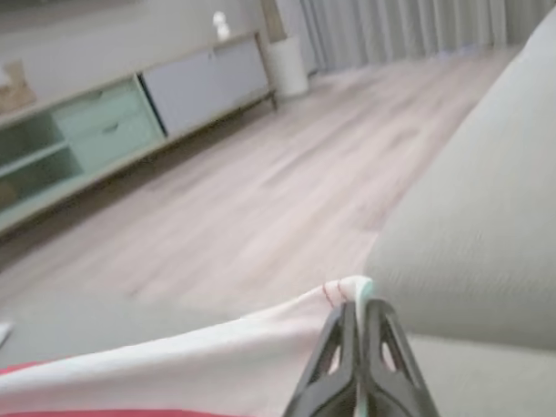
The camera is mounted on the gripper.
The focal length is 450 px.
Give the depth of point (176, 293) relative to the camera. 52.6in
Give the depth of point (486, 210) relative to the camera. 18.5in
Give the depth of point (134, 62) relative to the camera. 109.1in
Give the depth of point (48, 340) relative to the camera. 19.2in
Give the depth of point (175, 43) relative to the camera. 117.2in
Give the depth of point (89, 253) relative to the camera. 72.7in
